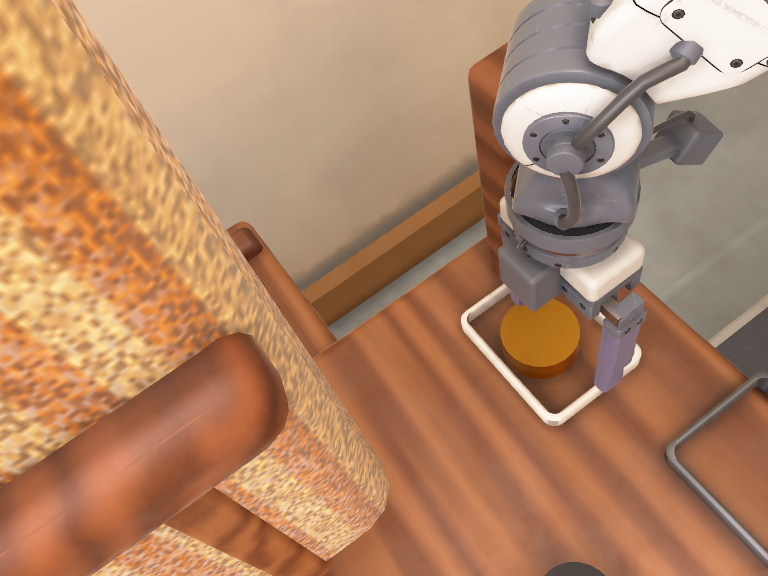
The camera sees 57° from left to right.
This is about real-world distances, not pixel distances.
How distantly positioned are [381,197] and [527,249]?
3.860ft

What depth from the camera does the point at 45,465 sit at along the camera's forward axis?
243 millimetres

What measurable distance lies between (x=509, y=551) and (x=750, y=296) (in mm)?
1110

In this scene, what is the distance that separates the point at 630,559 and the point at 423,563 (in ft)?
0.550

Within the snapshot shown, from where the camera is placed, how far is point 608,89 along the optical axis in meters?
0.278

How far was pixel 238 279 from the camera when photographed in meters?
0.263

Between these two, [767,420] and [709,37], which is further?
[767,420]

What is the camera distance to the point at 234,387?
0.816 feet

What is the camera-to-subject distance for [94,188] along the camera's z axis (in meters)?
0.186

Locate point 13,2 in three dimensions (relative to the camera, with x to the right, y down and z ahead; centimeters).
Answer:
(-7.9, -6.1, 15.2)

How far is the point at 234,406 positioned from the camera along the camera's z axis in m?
0.248

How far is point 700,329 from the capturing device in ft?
4.761

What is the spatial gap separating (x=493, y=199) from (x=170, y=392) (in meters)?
0.411

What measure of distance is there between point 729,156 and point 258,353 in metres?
1.651

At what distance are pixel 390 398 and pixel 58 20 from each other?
0.547m

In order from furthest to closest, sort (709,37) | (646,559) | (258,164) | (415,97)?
(415,97), (258,164), (646,559), (709,37)

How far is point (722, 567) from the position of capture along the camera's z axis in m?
0.555

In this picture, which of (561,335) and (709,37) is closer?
(709,37)

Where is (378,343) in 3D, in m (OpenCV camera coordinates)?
(-0.006, 0.056, 0.712)

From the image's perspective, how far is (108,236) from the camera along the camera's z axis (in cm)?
19.8

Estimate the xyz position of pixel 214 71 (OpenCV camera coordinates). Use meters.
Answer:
(-0.262, -0.335, 1.098)

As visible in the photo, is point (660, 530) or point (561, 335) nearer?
point (660, 530)

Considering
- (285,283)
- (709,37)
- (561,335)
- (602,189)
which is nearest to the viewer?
(709,37)
